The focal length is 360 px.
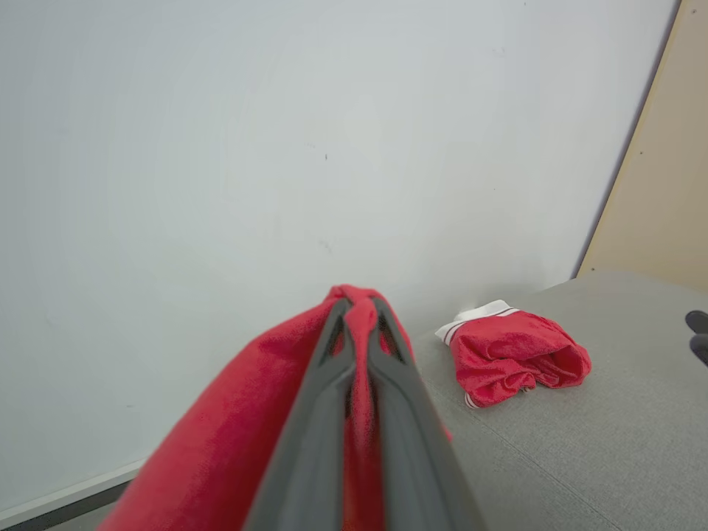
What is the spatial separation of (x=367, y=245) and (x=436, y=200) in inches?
8.30

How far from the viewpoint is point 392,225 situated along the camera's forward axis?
778mm

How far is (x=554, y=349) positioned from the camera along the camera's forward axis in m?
0.47

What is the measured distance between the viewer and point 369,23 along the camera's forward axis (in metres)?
0.58

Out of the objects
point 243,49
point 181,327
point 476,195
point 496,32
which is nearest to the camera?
point 243,49

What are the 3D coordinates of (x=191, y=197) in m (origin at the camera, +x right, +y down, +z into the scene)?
(-0.228, -0.096, 0.505)

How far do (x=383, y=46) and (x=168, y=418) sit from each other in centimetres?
73.4

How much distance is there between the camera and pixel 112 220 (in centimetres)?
45.2

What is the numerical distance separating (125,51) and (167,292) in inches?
12.23

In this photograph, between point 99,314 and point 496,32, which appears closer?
point 99,314

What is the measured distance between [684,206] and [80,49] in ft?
5.49

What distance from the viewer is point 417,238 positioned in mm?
843

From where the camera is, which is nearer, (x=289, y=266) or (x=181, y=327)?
(x=181, y=327)

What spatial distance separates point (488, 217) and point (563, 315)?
0.38m

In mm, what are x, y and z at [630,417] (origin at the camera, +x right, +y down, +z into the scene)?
(367, 201, 455)

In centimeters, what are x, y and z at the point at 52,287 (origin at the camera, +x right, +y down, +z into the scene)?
(-37.8, 2.7, 43.4)

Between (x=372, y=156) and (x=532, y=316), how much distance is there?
0.39m

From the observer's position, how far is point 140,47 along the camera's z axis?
410 mm

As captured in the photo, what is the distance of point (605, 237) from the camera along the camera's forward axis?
1.41m

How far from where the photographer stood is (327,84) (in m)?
0.57

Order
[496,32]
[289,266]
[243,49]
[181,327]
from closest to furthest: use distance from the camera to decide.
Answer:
1. [243,49]
2. [181,327]
3. [289,266]
4. [496,32]

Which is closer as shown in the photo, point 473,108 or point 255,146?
point 255,146

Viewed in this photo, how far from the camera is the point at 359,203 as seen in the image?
0.70m
